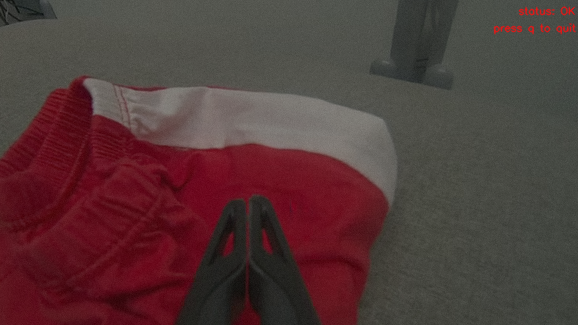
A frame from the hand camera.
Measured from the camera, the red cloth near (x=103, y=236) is 0.095 m away.
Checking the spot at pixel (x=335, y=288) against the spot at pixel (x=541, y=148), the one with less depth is the spot at pixel (x=335, y=288).
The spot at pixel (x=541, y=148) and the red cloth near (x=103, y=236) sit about 0.225 m from each other.
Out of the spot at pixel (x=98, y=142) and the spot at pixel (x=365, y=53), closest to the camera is the spot at pixel (x=98, y=142).
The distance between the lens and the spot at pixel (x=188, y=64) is 0.308 m.
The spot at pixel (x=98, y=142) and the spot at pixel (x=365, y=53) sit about 0.505 m from each other.
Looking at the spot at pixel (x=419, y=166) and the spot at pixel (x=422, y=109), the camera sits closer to the spot at pixel (x=419, y=166).
